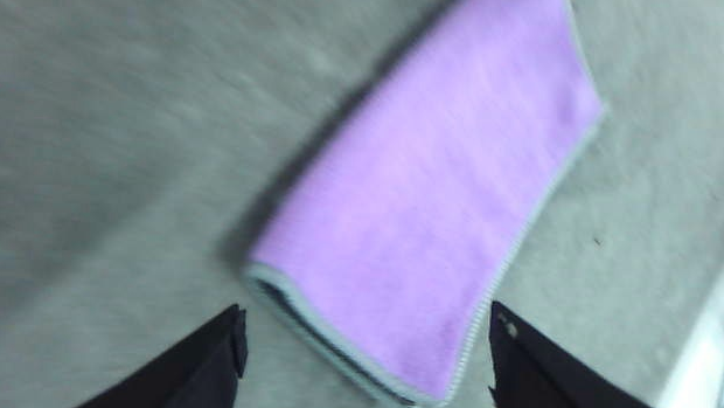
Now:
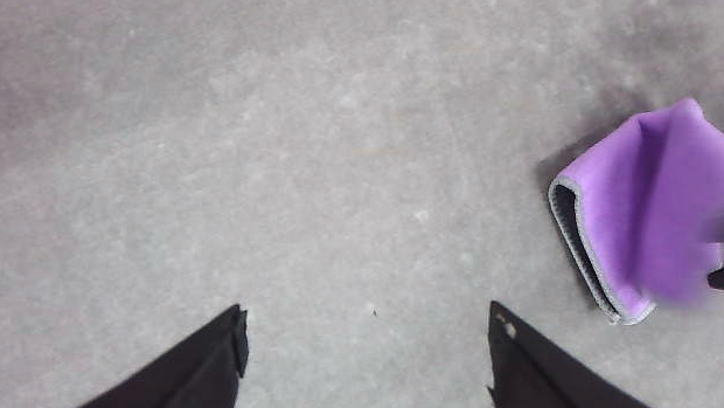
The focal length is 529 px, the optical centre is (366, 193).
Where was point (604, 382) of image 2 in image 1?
on the gripper
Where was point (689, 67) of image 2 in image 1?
[410, 14]
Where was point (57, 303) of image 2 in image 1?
out of view
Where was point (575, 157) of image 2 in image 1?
[280, 207]
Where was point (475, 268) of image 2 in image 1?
out of view
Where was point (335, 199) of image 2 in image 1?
out of view
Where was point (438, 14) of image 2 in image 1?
out of view
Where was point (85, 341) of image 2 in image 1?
out of view
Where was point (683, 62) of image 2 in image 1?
[400, 9]
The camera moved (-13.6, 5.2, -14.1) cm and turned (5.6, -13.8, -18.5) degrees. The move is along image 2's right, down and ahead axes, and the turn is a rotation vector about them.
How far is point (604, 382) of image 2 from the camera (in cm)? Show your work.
Match in image 1: it moves with the camera, so can't triangulate
Depth ≈ 9.1 cm
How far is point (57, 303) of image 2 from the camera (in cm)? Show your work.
Match in image 1: out of view, so can't triangulate
Depth ≈ 29.2 cm
